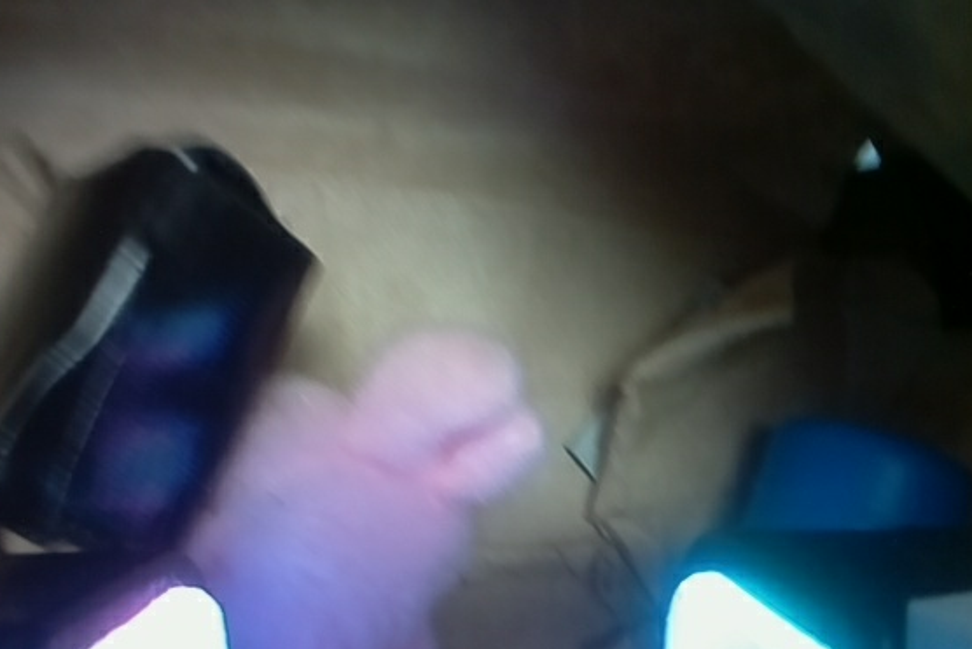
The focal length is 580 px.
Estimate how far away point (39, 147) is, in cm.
9.6
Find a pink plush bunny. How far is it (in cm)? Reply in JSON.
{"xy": [334, 534], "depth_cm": 7.6}
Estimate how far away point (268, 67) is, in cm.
9.8
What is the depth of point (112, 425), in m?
0.062
